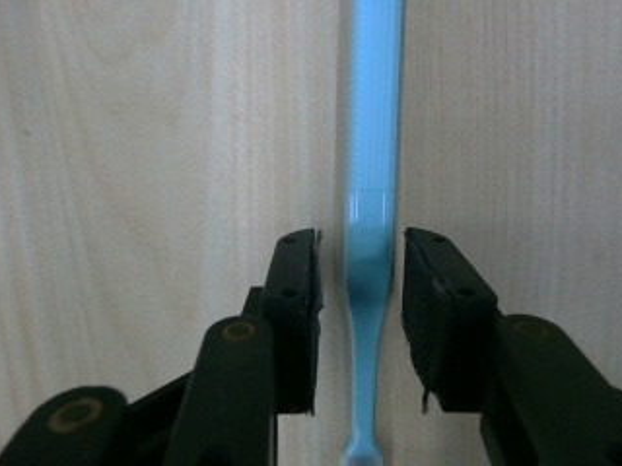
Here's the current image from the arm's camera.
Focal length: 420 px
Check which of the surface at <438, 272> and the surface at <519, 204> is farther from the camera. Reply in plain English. I'd go with the surface at <519, 204>.
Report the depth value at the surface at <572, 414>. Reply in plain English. The surface at <572, 414> sits about 5.0 centimetres away.
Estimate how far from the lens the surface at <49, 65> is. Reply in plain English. I'd say 12.0 centimetres.
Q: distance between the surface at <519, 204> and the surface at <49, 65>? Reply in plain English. Somewhere around 13.6 centimetres.
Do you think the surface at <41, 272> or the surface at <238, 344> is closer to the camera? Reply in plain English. The surface at <238, 344> is nearer.
